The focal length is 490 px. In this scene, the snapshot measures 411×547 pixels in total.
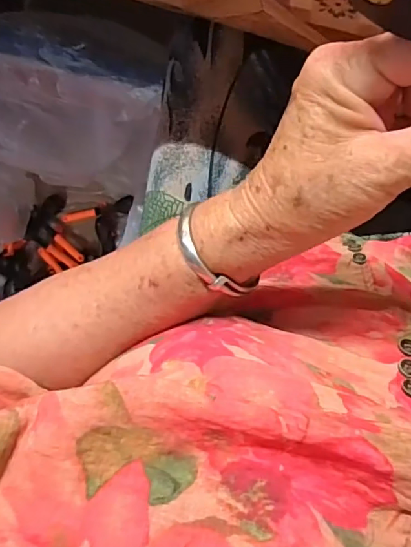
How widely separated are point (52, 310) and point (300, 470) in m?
0.147

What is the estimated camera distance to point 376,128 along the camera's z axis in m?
0.200

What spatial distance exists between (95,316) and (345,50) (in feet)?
0.565

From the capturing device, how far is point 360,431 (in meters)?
0.187

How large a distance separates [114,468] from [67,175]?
74.7cm

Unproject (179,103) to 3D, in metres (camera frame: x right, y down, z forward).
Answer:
(-0.025, -0.169, 0.479)

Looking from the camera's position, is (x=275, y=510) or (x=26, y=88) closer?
(x=275, y=510)

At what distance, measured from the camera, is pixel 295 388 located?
21.6 cm

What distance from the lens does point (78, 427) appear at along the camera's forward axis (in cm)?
19.2

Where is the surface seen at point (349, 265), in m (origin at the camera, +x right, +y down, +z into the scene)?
(0.110, -0.007, 0.367)

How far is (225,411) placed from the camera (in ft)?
0.617

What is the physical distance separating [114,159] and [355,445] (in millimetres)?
717

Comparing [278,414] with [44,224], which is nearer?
[278,414]

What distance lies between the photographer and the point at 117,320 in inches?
10.10

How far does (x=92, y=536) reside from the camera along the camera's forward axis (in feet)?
0.588

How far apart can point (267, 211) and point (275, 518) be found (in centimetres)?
11.8

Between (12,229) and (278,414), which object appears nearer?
(278,414)

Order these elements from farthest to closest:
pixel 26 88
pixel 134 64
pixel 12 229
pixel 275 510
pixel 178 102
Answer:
pixel 12 229 > pixel 26 88 > pixel 134 64 > pixel 178 102 > pixel 275 510

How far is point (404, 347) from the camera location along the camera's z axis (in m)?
0.270

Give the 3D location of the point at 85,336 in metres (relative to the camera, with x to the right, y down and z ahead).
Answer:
(-0.060, 0.030, 0.261)

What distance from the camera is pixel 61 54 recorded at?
0.634 meters

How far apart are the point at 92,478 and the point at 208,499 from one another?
1.71 inches

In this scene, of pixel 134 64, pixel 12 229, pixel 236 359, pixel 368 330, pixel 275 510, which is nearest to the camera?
pixel 275 510
